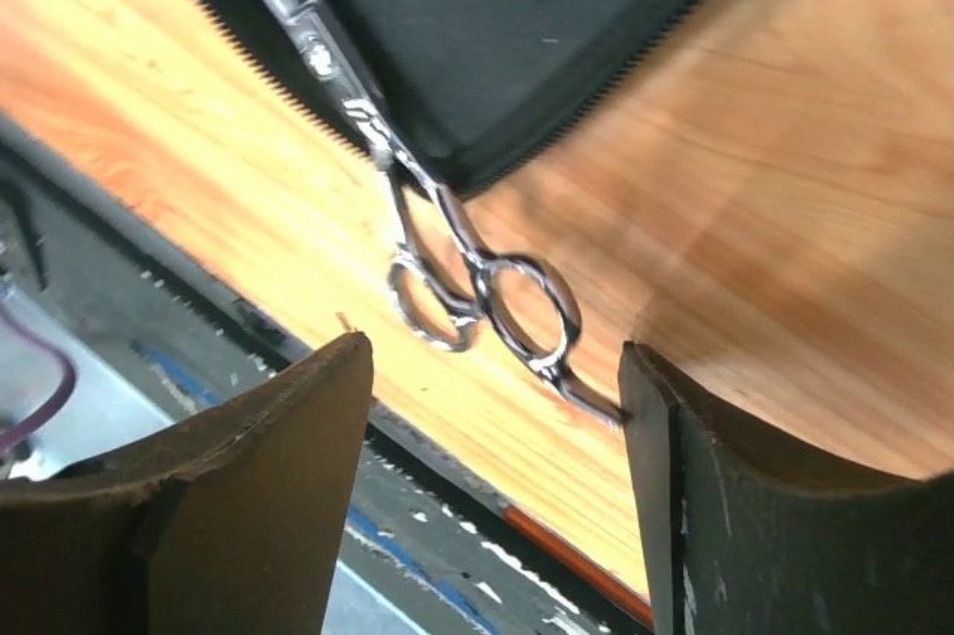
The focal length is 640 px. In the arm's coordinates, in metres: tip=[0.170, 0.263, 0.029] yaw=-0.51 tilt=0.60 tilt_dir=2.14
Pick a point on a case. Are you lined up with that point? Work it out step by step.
Case: at (564, 8)
Where the gripper would land if it went straight down: (530, 310)
Offset right in the image: about 0.012 m
Offset up in the image: about 0.075 m
Image right, in the arm's axes = (cos(yaw), sin(yaw)) = (cos(-0.51), sin(-0.51)) = (0.873, -0.488)
Image up, in the arm's axes = (-sin(yaw), cos(yaw)) = (0.488, 0.873)
Move = offset right * image right + offset up * image up = 0.012 * (0.873, -0.488) + 0.075 * (0.488, 0.873) = (0.047, 0.060) m
Goal = tip + move = (0.170, 0.263) + (0.047, 0.060) = (0.217, 0.323) m
Length of the move = sqrt(0.047^2 + 0.060^2) = 0.076 m
Lined up (within 0.02 m)? 0.076 >= 0.02, so no
